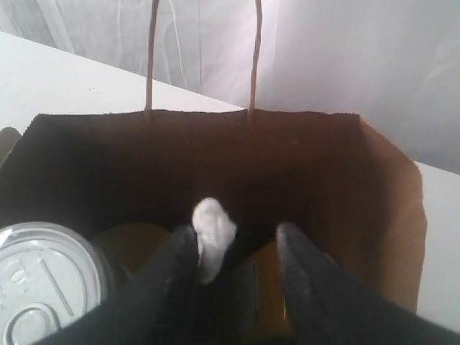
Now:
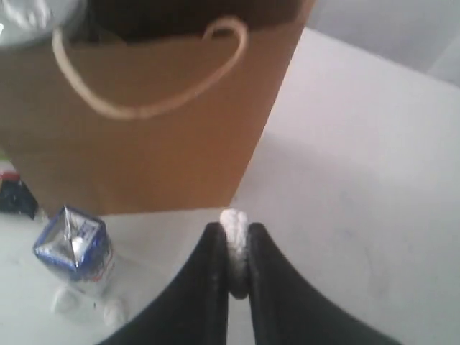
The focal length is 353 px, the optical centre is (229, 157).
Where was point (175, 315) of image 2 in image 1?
on the gripper
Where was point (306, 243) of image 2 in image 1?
out of view
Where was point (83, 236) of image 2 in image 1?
out of view
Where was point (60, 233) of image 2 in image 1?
out of view
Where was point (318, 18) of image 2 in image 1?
[401, 127]
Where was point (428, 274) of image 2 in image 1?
out of view
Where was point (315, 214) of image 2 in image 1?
out of view
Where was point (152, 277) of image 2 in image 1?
out of view
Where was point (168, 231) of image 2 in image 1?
out of view
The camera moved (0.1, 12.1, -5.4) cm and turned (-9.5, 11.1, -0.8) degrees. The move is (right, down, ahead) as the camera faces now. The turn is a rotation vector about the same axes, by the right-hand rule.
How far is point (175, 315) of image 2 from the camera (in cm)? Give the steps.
Same point in image 1: it moves with the camera, so can't triangulate
Depth ≈ 6.9 cm
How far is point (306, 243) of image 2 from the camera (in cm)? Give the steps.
Same point in image 1: out of view, so can't triangulate
Depth ≈ 44.7 cm
